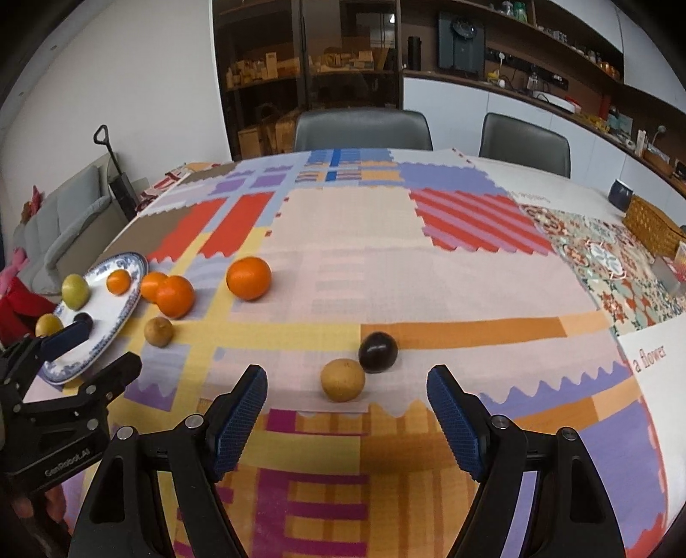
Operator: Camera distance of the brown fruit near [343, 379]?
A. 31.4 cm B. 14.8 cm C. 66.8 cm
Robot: B
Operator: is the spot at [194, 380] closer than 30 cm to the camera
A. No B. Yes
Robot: B
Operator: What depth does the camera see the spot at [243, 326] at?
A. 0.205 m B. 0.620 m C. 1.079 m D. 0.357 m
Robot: A
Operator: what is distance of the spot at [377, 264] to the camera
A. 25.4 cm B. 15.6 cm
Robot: A
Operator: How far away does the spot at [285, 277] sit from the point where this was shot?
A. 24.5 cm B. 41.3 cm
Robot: A
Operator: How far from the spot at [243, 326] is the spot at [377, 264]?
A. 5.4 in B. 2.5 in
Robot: A
